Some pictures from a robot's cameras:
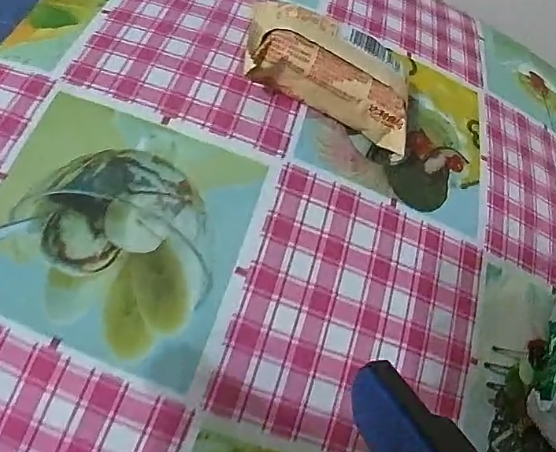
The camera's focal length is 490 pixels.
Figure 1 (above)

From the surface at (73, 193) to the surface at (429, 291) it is 18 cm.
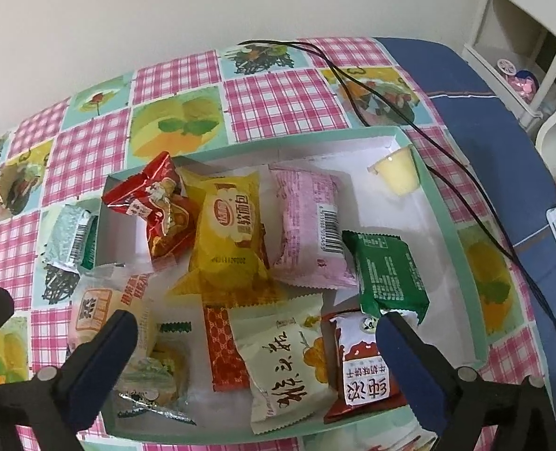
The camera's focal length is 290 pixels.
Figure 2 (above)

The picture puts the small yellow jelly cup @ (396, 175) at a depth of 24 cm.
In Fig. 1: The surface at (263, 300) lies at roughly 20 cm from the camera.
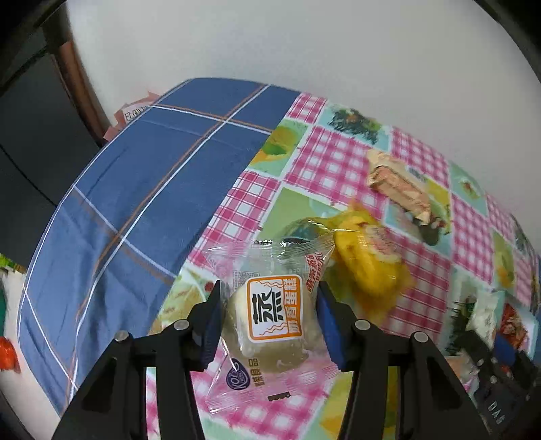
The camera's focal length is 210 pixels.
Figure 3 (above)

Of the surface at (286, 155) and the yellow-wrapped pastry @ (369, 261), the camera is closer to the yellow-wrapped pastry @ (369, 261).
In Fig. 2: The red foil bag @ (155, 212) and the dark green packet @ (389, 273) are 18 cm apart.
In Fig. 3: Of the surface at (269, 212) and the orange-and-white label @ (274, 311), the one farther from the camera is the surface at (269, 212).
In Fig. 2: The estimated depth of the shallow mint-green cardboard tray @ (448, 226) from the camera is 21 cm.
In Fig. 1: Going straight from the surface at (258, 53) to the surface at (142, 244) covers 11 cm.
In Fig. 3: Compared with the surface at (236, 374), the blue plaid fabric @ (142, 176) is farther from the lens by 15 cm.
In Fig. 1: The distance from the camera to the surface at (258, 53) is 22 cm.
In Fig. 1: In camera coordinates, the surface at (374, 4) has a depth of 32 cm.
